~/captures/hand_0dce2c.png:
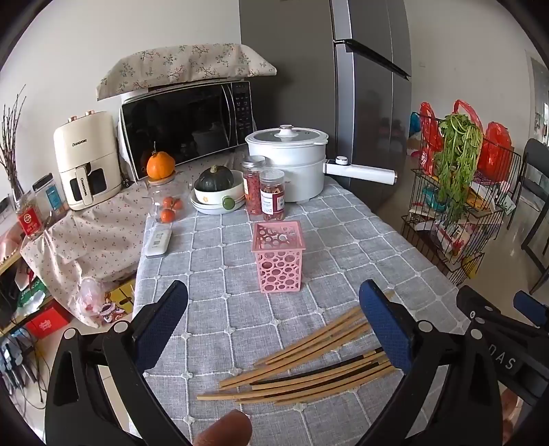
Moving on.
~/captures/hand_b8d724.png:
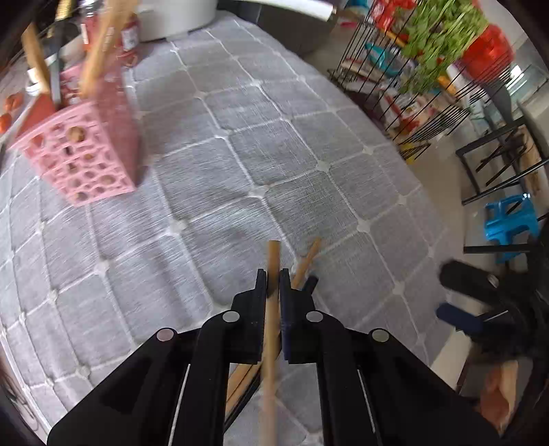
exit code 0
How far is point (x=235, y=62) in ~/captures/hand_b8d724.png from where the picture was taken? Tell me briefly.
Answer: 22.0 cm from the camera.
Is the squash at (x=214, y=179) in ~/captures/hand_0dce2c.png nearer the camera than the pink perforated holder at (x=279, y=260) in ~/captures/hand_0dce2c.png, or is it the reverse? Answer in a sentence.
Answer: The pink perforated holder is in front.
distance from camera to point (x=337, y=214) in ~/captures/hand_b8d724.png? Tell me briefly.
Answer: Close to 17.9 cm.
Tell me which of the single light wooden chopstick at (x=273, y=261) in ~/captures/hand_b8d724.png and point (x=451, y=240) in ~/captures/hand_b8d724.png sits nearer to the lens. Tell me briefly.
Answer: Looks like the single light wooden chopstick at (x=273, y=261) in ~/captures/hand_b8d724.png.
